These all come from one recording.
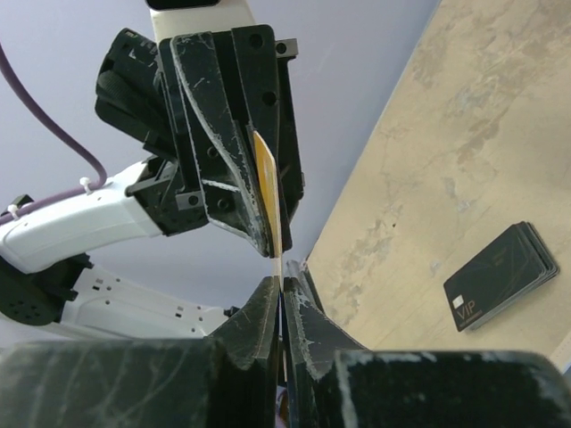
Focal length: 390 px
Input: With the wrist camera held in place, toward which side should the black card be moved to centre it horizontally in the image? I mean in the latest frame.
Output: left
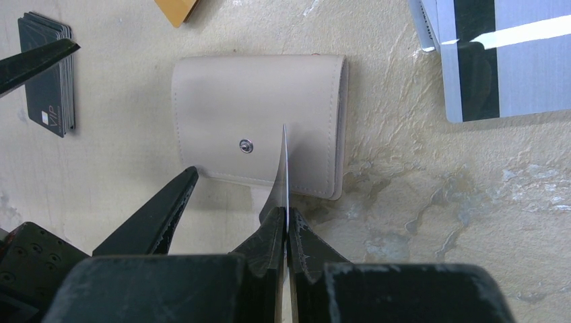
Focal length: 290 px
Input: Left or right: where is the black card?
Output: left
